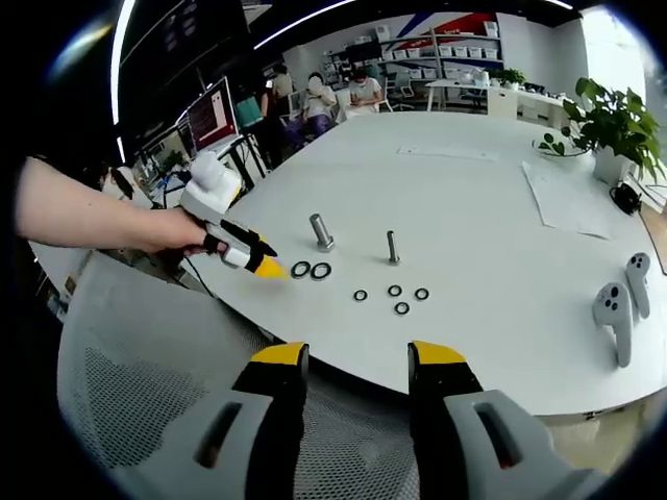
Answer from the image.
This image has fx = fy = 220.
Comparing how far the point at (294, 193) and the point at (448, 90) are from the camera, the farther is the point at (448, 90).
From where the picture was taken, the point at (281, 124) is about 117 inches away.
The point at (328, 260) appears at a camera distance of 14 inches.
